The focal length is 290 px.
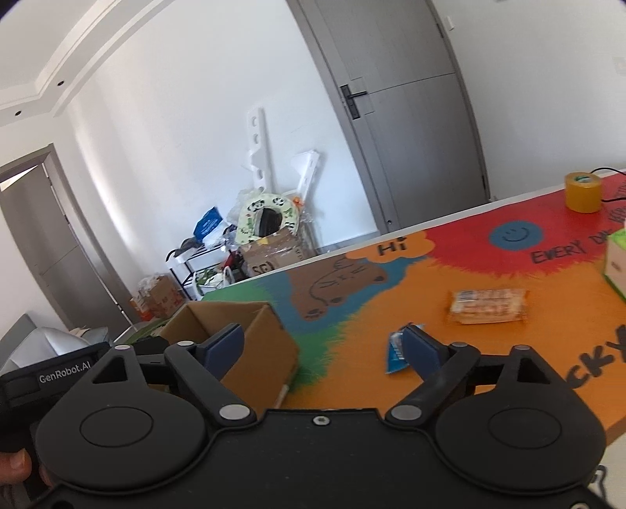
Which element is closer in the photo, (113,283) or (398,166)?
(398,166)

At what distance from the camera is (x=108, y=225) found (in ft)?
7.143

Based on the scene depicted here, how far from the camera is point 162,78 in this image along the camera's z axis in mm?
1566

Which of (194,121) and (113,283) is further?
(113,283)

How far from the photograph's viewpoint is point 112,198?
6.773ft

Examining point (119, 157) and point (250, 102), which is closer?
point (250, 102)

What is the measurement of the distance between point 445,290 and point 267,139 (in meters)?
1.690

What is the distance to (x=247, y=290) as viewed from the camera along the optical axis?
1.888ft

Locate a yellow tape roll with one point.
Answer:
[581, 192]

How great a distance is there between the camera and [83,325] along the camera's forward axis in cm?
193.9

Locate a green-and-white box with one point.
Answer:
(616, 259)

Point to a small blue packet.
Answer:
(395, 352)

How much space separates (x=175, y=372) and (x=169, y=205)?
2323 mm

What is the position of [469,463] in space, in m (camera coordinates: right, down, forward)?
(0.027, 0.037, 0.038)

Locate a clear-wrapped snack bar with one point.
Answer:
[487, 305]

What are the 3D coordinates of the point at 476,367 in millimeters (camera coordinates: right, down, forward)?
(49, 34, 79)

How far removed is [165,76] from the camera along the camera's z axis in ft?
5.113

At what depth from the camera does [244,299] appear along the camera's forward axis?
544mm

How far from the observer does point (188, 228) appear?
83.93 inches

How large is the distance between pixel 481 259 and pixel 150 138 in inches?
88.70

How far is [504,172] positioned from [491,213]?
1260mm
